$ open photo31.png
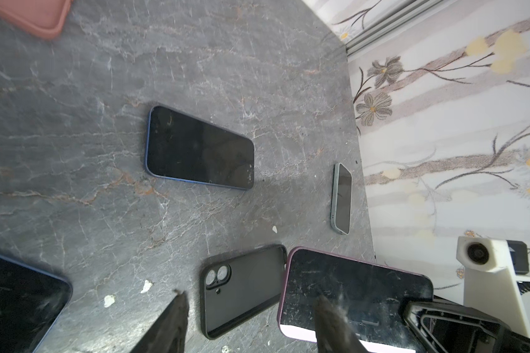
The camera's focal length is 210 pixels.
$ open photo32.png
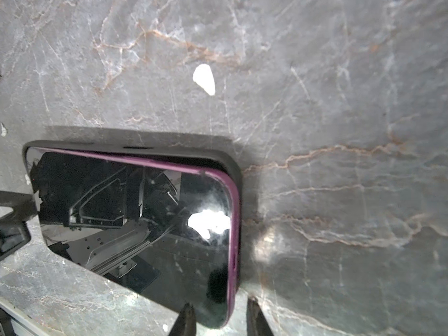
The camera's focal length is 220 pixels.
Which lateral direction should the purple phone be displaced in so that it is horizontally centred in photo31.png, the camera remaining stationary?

Left.

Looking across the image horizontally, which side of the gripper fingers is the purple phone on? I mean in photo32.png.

Left.

